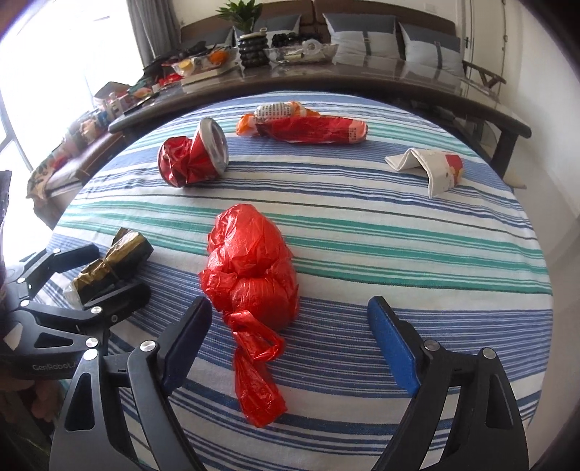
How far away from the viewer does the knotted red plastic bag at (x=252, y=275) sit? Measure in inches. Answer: 4.2 inches.
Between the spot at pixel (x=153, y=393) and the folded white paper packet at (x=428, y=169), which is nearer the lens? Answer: The spot at pixel (x=153, y=393).
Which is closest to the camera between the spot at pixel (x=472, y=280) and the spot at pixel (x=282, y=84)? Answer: The spot at pixel (x=472, y=280).
